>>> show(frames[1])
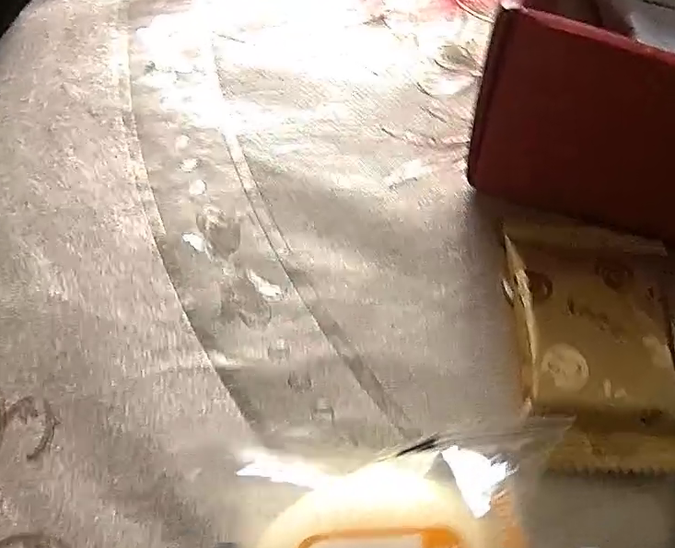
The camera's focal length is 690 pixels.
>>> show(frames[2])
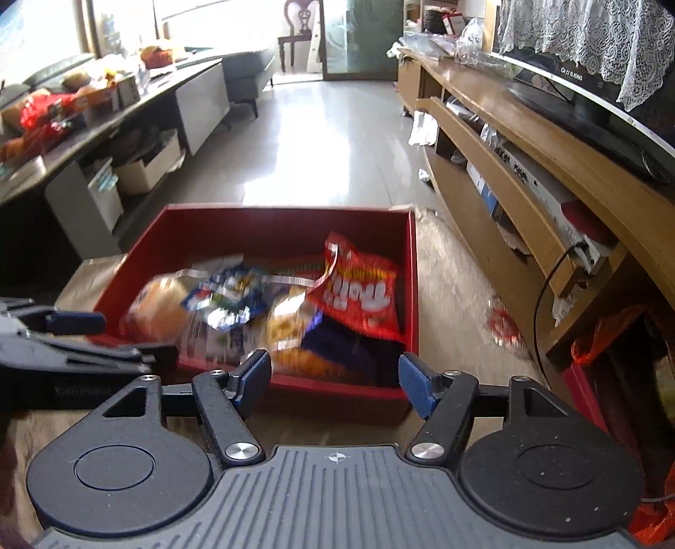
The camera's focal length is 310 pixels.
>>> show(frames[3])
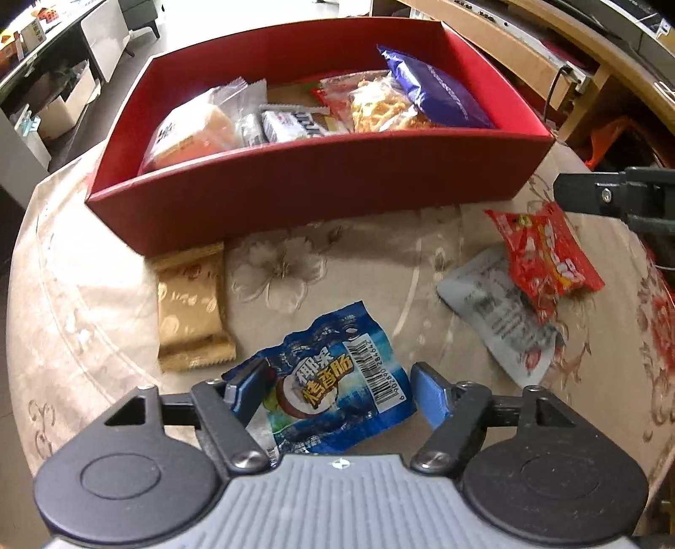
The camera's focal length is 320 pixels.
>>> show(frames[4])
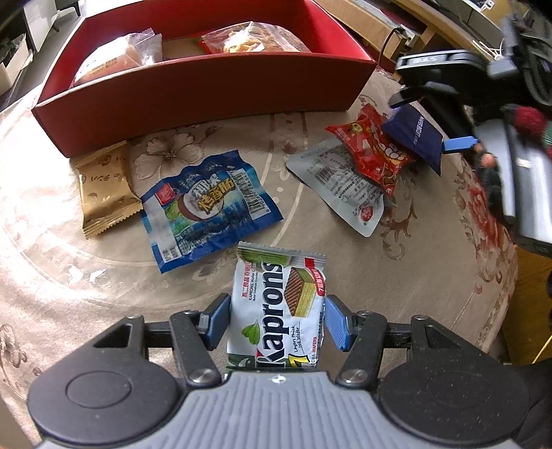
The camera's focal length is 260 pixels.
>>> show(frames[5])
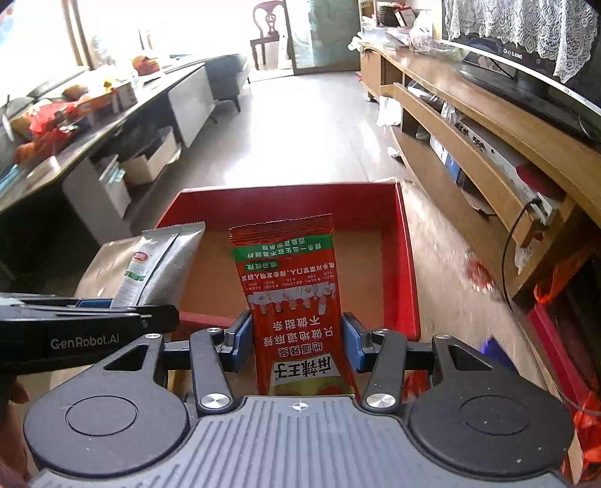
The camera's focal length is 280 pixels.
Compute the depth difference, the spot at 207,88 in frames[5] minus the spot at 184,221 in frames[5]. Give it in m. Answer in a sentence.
The gap is 0.901 m.
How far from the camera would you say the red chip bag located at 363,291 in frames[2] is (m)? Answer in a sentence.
I'd estimate 0.237 m.
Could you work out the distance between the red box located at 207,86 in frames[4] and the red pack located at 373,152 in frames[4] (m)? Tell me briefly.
approx 0.137 m
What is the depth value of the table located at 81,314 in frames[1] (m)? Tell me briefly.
Approximately 0.182 m.
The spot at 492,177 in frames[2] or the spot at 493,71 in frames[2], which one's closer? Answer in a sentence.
The spot at 492,177 in frames[2] is closer.
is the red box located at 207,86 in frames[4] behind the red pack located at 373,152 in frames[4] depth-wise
No.
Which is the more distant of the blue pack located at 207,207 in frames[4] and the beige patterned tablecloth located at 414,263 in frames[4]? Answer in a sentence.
The beige patterned tablecloth is farther.
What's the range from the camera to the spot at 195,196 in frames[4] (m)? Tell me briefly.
About 0.158 m.
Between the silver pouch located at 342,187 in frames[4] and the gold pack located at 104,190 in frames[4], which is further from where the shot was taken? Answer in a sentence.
The silver pouch lies farther out.
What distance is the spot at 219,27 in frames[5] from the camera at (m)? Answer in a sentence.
It's roughly 2.388 m from the lens.
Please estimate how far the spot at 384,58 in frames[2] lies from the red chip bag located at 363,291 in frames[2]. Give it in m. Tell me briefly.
approx 2.641 m
